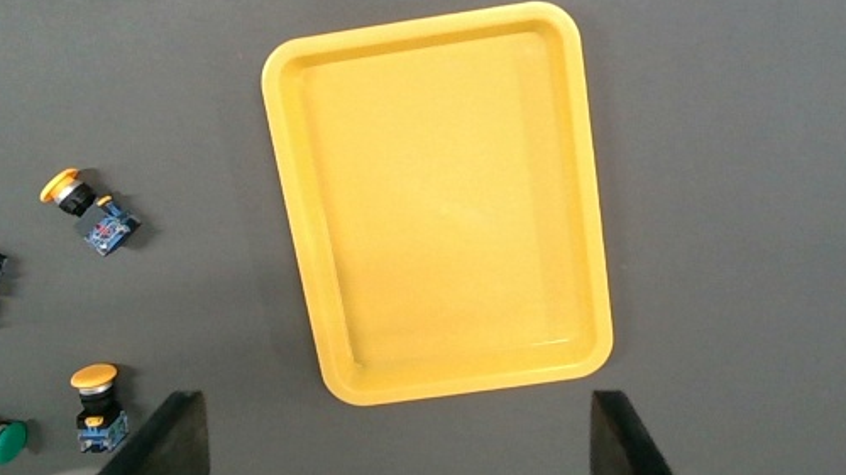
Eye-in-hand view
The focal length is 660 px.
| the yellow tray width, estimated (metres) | 0.266 |
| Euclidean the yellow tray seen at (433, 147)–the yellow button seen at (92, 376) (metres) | 0.393 |
